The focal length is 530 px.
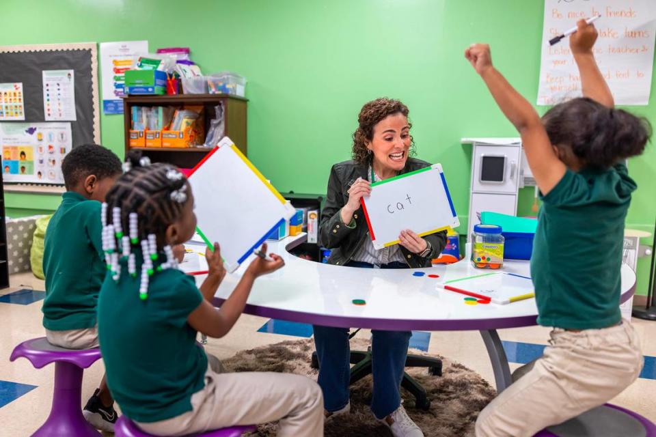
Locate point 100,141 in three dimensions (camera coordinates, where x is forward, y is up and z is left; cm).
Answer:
(441, 63, 187)

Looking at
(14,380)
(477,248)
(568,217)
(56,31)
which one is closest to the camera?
(568,217)

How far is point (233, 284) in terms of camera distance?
1.56m

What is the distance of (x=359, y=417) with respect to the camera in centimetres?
207

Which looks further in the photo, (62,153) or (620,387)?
(62,153)

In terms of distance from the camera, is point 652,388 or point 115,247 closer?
point 115,247

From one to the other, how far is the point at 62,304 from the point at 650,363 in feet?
8.68

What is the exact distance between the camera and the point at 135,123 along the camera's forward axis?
13.0 feet

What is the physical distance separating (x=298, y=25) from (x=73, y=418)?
9.77 ft

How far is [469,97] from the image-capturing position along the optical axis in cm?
361

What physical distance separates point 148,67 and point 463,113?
2251mm

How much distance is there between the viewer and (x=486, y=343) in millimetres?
1561

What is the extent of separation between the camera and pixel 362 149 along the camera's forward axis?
213cm

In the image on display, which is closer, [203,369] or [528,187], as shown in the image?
[203,369]

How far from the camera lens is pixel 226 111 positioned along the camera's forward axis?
3.70 m

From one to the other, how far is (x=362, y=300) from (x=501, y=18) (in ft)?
9.09

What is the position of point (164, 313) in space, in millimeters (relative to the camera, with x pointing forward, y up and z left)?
(1096, -195, 336)

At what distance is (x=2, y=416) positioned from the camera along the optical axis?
80.5 inches

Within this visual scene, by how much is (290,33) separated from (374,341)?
268 cm

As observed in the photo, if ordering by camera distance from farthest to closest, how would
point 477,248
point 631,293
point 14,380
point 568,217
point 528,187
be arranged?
point 528,187
point 14,380
point 477,248
point 631,293
point 568,217

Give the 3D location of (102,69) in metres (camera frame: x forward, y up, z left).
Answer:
(4.28, 1.19, 1.80)

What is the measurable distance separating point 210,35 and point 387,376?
3.08 m

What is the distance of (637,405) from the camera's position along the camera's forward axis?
87.7 inches
